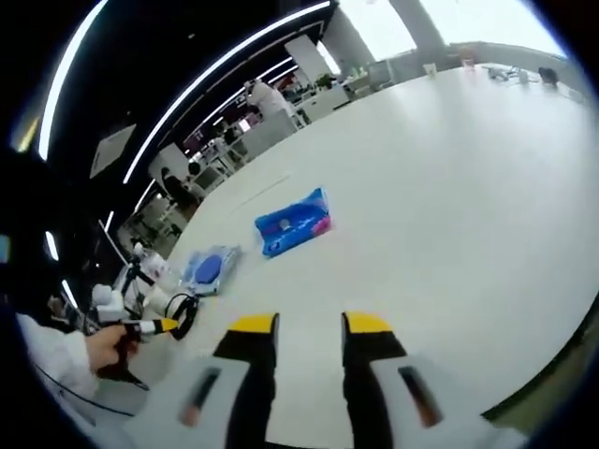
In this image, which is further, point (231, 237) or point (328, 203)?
point (231, 237)

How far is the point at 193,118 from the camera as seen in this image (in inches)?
169.08

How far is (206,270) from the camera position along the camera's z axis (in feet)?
1.306

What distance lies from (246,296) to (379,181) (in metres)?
0.282

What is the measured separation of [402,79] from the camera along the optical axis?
1.802 m

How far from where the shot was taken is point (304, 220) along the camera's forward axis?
324 mm

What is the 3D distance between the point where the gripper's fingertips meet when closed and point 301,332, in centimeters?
9.1

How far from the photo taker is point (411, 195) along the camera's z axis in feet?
0.796

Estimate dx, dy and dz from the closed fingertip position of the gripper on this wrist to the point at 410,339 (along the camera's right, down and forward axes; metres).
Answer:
(0.075, 0.040, 0.003)

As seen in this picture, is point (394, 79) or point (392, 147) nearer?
point (392, 147)

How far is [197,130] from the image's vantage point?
290.4 centimetres

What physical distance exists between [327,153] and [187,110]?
5.595 meters

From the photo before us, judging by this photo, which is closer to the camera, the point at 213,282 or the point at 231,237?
the point at 213,282

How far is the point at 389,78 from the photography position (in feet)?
6.396

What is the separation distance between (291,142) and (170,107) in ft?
13.045

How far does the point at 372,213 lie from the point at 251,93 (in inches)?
101.10

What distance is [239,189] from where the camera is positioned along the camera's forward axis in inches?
30.57

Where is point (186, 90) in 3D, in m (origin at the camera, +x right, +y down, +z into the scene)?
(-2.456, -2.775, 2.653)

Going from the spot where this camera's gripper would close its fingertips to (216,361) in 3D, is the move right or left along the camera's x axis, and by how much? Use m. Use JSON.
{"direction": "left", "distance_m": 0.046}

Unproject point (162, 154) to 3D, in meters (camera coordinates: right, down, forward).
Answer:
(-4.321, -2.153, 4.326)

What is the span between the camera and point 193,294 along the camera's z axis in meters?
0.382

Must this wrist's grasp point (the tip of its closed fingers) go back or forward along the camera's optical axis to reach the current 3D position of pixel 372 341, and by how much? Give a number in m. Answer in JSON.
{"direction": "back", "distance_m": 0.051}

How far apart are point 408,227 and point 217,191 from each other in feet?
3.696

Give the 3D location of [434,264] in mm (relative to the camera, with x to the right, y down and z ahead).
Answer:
(126, 37, 164)

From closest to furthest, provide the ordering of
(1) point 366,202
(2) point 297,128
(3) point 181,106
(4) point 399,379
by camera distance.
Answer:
(4) point 399,379 < (1) point 366,202 < (2) point 297,128 < (3) point 181,106

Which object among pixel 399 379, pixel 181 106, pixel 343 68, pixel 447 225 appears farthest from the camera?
pixel 343 68

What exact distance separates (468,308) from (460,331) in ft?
0.072
